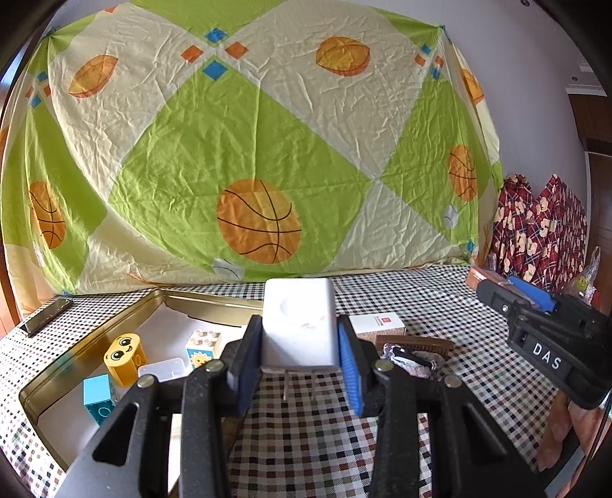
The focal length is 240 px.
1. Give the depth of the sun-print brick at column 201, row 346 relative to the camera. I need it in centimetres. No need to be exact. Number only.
21
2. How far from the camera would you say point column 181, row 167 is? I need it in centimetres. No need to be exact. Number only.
35
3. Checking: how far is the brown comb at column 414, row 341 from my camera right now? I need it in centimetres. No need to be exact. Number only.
24
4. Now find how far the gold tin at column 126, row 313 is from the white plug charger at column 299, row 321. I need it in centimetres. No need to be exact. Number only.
28
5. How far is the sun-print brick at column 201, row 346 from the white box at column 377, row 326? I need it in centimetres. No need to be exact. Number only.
21
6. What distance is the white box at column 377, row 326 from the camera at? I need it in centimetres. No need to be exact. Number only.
28
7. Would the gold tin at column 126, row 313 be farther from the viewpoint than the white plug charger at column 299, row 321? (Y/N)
Y.
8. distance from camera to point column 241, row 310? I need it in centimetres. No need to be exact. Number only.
30
